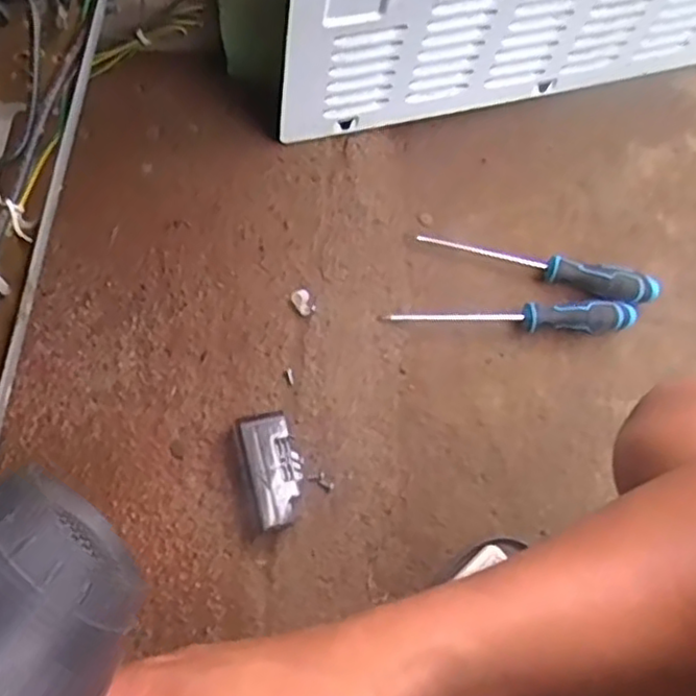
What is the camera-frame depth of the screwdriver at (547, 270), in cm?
73.1
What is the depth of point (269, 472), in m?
0.62
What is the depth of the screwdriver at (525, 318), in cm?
71.0
